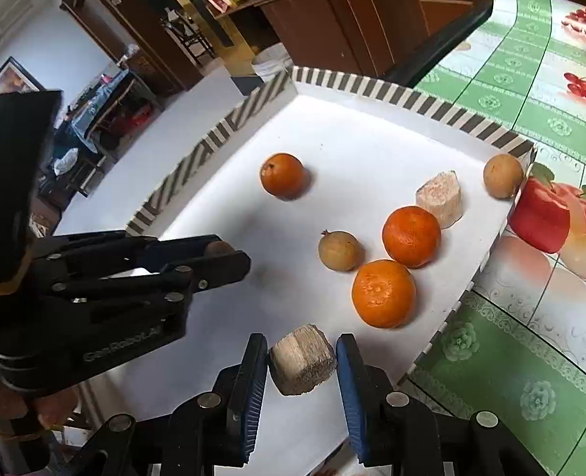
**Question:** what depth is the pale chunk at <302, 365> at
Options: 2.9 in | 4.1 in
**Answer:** 4.1 in

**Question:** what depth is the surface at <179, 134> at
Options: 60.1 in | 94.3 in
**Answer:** 94.3 in

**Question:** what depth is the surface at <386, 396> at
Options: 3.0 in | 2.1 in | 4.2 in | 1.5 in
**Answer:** 3.0 in

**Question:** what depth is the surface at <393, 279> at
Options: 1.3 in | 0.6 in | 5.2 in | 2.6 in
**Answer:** 5.2 in

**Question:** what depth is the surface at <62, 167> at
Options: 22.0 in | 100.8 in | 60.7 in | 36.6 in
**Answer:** 100.8 in

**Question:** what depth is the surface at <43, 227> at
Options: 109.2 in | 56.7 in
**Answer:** 109.2 in

